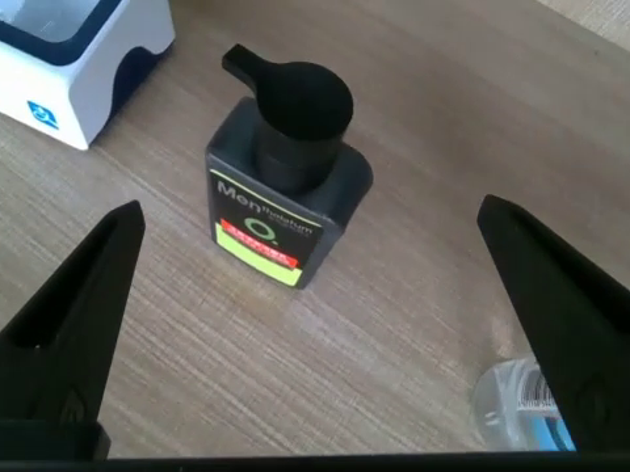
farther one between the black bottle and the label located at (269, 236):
The label.
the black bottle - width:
0.071 meters.
